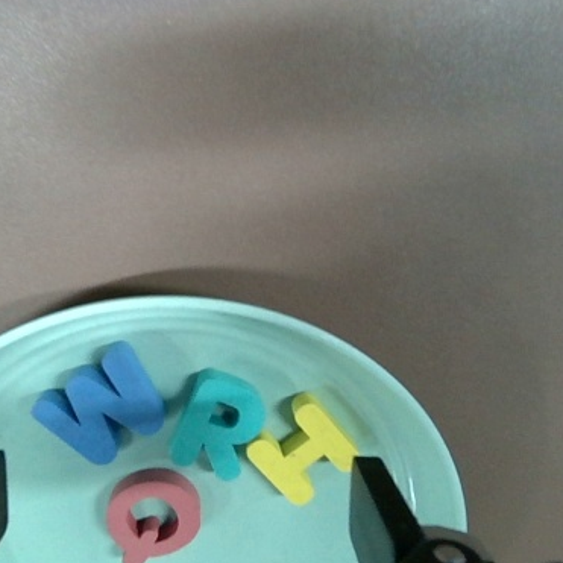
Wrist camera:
### How far are you from the mint green plate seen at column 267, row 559? Measure from the fingertips.
A: 3.2 inches
B: 6.7 inches
A

### Which one, up or down in the camera frame, makes the tool point straight at the pink round letter?
A: down
B: up
A

### How much left-right adjustment before the fingers are lined up with the pink round letter (inches)?
0.6 inches left

### What is the projected distance from the fingertips to the pink round letter along the approach direction?
A: 4.5 inches
B: 1.5 inches
C: 2.6 inches
D: 7.7 inches
B

